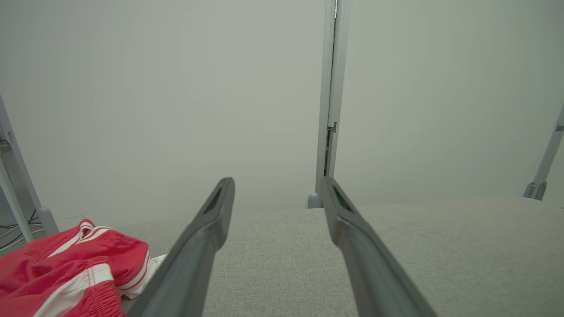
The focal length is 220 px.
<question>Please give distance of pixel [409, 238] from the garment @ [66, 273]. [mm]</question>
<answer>450 millimetres.</answer>
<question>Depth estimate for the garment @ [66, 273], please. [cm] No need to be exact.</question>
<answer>19 centimetres.</answer>
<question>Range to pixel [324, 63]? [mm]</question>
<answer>658 millimetres.</answer>
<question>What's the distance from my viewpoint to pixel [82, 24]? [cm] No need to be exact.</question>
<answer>54 centimetres.</answer>
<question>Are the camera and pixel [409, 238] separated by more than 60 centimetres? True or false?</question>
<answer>False.</answer>
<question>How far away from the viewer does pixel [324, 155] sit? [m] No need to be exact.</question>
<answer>0.76 metres.</answer>
